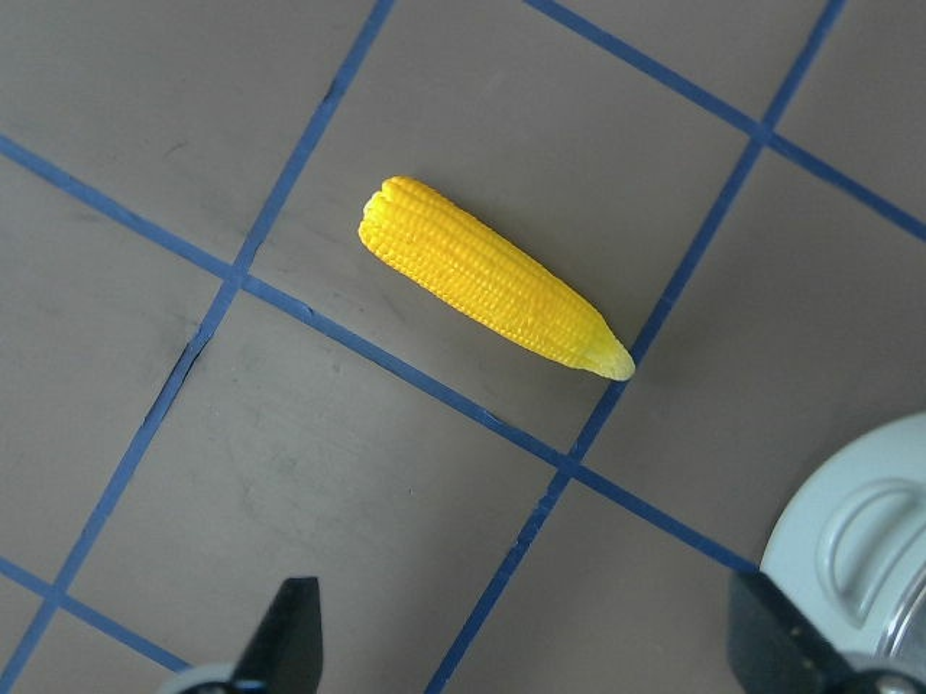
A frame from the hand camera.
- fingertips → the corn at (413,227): 24.5 cm
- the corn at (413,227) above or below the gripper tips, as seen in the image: above
